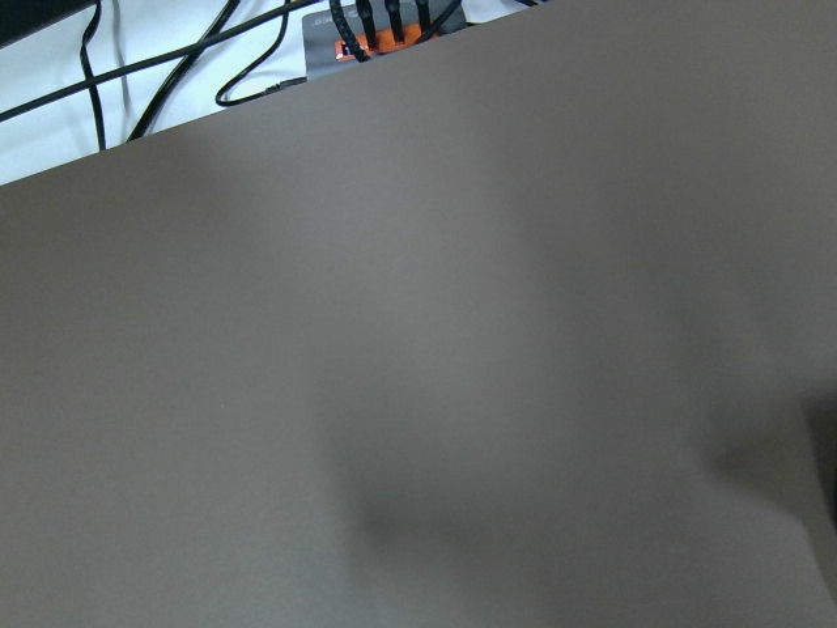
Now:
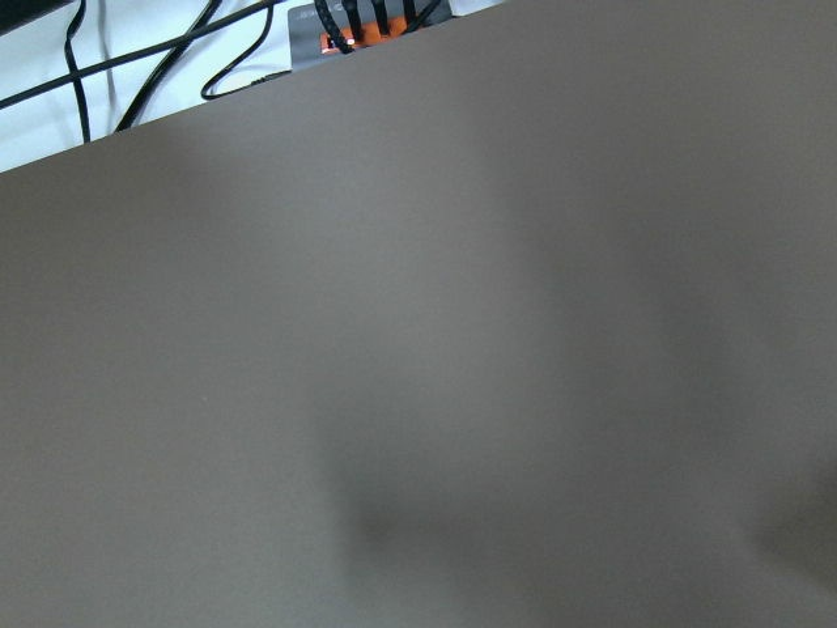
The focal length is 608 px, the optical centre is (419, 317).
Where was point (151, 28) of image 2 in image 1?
[164, 34]
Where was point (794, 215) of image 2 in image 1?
[814, 226]
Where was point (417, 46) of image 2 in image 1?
[431, 55]
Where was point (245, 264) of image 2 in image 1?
[260, 273]
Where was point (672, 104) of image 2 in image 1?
[690, 113]
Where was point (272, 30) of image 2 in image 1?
[287, 37]
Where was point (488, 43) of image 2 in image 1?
[504, 52]
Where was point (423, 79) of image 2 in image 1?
[438, 87]
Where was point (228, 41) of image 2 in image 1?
[242, 47]
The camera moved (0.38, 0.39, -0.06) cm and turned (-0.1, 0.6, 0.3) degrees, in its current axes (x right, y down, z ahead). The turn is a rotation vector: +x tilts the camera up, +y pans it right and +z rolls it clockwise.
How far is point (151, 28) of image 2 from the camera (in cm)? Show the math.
Same point in image 1: (164, 34)
Lens distortion: small
With the camera's turn undone = (164, 34) rotated by (0.1, -0.6, -0.3) degrees = (155, 33)
Shift in y = 33 - 28 = 5 px, too small to triangulate
Depth ≈ 40.8 cm
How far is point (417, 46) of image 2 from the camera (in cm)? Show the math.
Same point in image 1: (431, 55)
Lens distortion: small
With the camera's turn undone = (431, 55) rotated by (0.1, -0.6, -0.3) degrees = (423, 54)
Shift in y = 54 - 46 = 8 px, too small to triangulate
Depth ≈ 29.4 cm
